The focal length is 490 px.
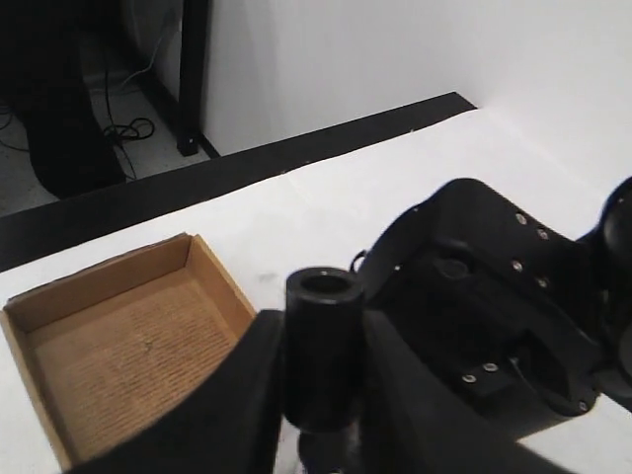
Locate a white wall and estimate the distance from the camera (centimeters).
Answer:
(375,49), 92.9 centimeters

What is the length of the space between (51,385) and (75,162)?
1009mm

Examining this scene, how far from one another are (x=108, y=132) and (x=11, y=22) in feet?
2.414

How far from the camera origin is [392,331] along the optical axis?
0.339 feet

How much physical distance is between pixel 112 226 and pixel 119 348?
0.132m

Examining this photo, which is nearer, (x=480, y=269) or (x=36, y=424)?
(x=480, y=269)

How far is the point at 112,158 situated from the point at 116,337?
106.1cm

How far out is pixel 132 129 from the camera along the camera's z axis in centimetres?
165.5

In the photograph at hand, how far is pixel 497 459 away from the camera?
0.201ft

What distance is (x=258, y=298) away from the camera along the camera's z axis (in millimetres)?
448

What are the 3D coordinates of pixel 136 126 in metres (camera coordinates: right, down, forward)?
(-0.614, -0.304, 1.673)

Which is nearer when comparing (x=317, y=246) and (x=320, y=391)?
(x=320, y=391)

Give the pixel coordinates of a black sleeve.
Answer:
[324,296]

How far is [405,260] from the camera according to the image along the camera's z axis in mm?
152

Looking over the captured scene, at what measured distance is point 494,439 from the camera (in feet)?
0.220

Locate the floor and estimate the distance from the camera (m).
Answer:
[148, 153], 1.579 m

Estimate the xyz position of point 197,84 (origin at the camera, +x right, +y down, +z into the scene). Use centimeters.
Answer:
(-37.4, -41.4, 154.1)

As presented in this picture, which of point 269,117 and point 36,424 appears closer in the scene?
point 36,424

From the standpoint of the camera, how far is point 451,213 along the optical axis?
158 millimetres

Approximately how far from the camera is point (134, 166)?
1.526m
